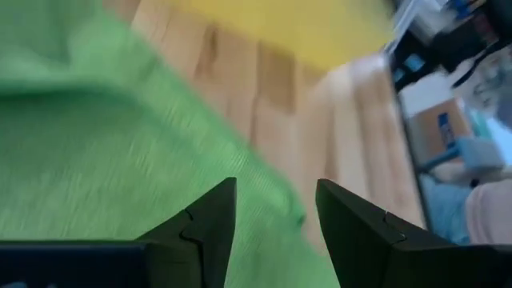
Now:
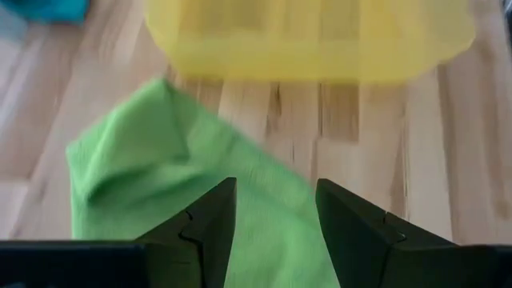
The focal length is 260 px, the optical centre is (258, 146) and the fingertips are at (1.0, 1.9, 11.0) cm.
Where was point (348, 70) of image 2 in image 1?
[289, 37]
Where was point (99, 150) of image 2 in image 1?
out of view
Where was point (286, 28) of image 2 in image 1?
out of view
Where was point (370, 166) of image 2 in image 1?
[306, 142]
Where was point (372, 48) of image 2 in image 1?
[315, 19]
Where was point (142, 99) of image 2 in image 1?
out of view
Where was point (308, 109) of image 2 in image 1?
[247, 65]
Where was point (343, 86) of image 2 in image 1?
[280, 56]
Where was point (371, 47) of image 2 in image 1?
[314, 18]
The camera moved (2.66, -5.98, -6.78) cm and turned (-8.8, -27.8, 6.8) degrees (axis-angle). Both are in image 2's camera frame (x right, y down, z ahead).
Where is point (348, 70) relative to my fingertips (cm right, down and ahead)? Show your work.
Same point in image 1: (289, 37)
Lens distortion: small
Without the rotation = (289, 37) rotated by (8.8, 27.8, -6.8) degrees = (426, -56)
Shift in y = -56 - 70 = -126 px
Pixels from centre = -56 - 146 = -202 px
Depth = (focal length * move down - pixels from centre * move ahead) / shift = (260 * (-5.98) - (-202) * (-6.78)) / (-126) = (-1554.8 - 1369.56) / (-126) = -2924.36 / (-126) = 23.2 cm
Right of the camera = (x - centre x) * depth / focal length = (348 - 258) * 23.2 / 260 = 8.0 cm
Down from the camera = (y - centre y) * depth / focal length = (70 - 146) * 23.2 / 260 = -6.8 cm
Offset = (right, down, depth) - fingertips = (8.0, -6.8, 23.2) - (1.0, 1.9, 11.0) = (7.0, -8.7, 12.2) cm
If I closed now, would that point be between the fingertips? no
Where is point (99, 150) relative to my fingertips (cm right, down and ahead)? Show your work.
Same point in image 1: out of view, so can't triangulate
Estimated depth: about 19.5 cm
Right of the camera = (x - centre x) * depth / focal length = (99 - 258) * 19.5 / 260 = -11.9 cm
Down from the camera = (y - centre y) * depth / focal length = (150 - 146) * 19.5 / 260 = 0.3 cm
Offset = (right, down, depth) - fingertips = (-11.9, 0.3, 19.5) - (1.0, 1.9, 11.0) = (-12.9, -1.6, 8.5) cm
If I closed now, would that point be between the fingertips? no
